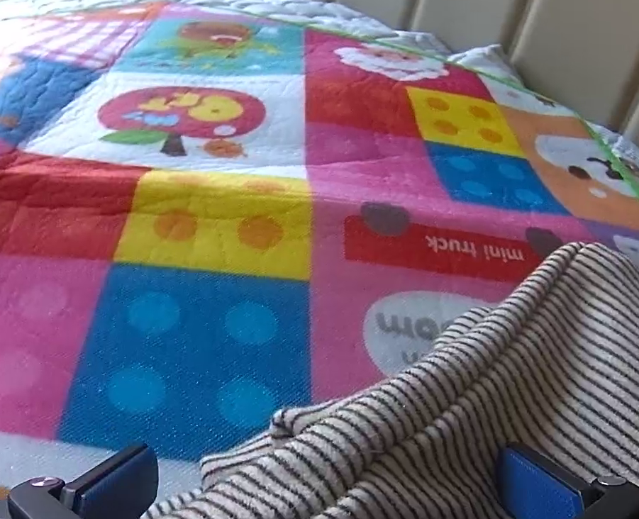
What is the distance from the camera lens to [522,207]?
1.171ft

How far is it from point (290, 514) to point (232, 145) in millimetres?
290

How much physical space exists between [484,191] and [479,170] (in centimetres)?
3.5

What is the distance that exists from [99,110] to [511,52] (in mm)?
523

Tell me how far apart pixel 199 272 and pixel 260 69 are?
0.316 metres

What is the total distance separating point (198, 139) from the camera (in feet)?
1.184

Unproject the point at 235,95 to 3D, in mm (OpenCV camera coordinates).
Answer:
(-71, -141, 436)

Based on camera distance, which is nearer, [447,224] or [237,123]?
[447,224]

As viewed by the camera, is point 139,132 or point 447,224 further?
point 139,132

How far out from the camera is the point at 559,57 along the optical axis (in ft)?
1.926

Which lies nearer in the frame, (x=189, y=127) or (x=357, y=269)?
(x=357, y=269)

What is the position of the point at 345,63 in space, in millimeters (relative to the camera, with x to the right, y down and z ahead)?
(26, -204, 524)

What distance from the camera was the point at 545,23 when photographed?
58.9cm

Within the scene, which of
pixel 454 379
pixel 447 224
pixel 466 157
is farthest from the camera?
pixel 466 157

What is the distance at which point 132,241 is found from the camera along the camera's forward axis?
25.3 cm

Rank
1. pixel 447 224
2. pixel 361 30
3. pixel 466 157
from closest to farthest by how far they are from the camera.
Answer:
1. pixel 447 224
2. pixel 466 157
3. pixel 361 30

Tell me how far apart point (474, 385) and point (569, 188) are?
1.086 feet

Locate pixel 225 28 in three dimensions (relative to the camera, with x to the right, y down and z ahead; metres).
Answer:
(-0.112, -0.282, 0.592)

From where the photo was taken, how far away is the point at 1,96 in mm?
349

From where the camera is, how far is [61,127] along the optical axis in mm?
346

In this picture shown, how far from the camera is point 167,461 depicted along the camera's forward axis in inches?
6.68

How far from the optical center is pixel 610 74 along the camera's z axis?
539 millimetres

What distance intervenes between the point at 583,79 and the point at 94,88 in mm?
542
